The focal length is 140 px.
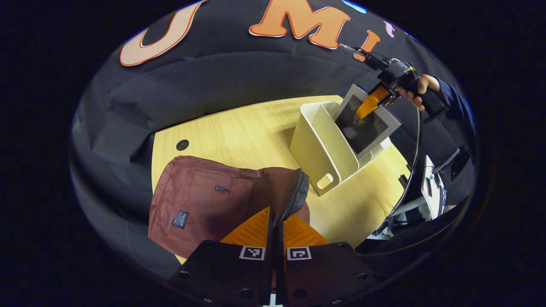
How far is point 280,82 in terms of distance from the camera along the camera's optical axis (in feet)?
1.716

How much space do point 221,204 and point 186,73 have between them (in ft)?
1.484

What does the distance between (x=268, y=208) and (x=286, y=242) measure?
0.192ft

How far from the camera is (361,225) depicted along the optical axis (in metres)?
0.344

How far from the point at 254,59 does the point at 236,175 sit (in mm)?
432

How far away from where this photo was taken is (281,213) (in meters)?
0.120

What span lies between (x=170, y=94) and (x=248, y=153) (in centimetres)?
38.8

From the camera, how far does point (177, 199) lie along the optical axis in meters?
0.250

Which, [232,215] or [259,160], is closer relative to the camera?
[232,215]

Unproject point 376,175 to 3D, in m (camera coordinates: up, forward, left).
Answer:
(-0.102, 0.481, -0.473)

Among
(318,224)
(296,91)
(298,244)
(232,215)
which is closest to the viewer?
(298,244)

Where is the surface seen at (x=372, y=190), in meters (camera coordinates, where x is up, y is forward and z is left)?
(-0.164, 0.432, -0.410)

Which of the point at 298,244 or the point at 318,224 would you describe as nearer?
the point at 298,244

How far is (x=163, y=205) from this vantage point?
223mm

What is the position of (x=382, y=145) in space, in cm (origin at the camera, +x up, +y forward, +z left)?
(4.3, 39.1, -41.7)

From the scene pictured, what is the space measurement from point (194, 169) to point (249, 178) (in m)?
0.144

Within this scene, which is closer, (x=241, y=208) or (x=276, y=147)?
(x=241, y=208)

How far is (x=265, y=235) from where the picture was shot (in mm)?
87

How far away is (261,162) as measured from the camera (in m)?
0.458

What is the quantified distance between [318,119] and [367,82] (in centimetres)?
73.6

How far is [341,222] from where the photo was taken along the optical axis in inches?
13.87

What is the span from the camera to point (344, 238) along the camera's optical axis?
315mm

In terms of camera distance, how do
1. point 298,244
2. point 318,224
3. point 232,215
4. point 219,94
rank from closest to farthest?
point 298,244
point 232,215
point 318,224
point 219,94
